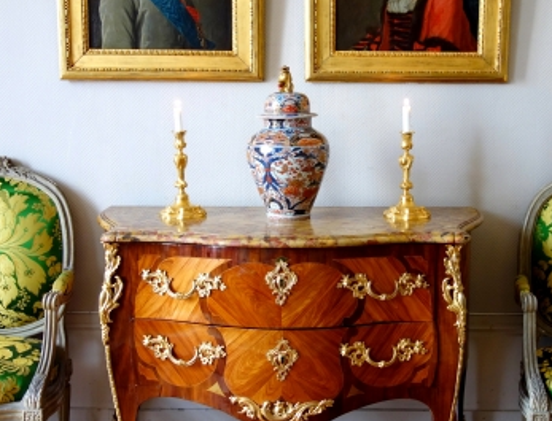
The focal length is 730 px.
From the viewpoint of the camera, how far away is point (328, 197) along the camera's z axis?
2600 mm

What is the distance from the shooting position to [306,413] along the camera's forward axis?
2.13m

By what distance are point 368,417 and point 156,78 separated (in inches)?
56.0

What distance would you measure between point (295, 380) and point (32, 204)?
1108 millimetres

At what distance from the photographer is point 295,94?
7.37 ft

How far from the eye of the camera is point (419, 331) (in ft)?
7.04

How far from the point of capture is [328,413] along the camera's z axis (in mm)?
2147

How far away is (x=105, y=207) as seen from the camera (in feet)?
8.65

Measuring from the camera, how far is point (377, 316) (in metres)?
2.12

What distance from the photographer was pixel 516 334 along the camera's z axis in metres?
2.64

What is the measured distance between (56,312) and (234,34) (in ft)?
3.55

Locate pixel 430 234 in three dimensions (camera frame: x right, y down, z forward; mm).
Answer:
(442, 68, 2088)

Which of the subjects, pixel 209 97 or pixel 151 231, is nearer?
pixel 151 231

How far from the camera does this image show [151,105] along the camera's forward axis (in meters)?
2.58

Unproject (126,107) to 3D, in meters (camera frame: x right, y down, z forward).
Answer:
(-0.53, -0.37, 2.58)

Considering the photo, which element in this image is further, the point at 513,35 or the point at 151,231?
the point at 513,35

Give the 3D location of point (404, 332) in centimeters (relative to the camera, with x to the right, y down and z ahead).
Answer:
(38, 36, 215)

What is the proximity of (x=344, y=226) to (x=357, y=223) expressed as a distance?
70 mm

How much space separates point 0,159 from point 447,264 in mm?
1579

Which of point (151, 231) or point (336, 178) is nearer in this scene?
point (151, 231)

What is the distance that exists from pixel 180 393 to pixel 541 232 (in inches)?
51.4
